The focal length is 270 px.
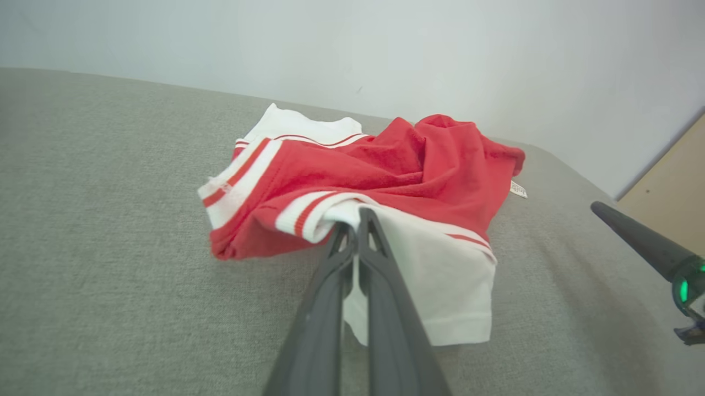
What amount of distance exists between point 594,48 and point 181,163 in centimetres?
94.7

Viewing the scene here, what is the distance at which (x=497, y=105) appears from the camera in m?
0.692

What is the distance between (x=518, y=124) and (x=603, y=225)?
0.479 meters

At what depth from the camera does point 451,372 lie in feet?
0.564

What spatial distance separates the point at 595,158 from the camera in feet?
2.968

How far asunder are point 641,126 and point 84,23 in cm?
153.1

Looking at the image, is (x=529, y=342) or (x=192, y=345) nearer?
(x=192, y=345)

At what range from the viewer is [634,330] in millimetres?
239

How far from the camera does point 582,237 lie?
324mm

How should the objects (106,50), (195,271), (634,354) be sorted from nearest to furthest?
1. (195,271)
2. (634,354)
3. (106,50)

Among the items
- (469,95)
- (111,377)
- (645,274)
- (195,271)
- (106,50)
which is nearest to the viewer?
(111,377)

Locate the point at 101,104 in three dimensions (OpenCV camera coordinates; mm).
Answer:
(-274, -115, 271)

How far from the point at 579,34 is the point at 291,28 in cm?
68.6

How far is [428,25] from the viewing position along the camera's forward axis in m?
0.539

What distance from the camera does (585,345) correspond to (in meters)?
0.213

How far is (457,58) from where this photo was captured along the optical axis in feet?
1.951

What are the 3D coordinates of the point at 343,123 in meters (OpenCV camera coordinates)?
(-0.012, -0.114, 0.346)

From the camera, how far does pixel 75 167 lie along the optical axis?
0.645ft

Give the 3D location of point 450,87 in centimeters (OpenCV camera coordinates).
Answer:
(23.7, -29.8, 63.5)

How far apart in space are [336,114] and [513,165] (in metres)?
0.273

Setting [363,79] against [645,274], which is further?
[363,79]

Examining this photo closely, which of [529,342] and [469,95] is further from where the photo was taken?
[469,95]

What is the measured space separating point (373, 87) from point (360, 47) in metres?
0.087
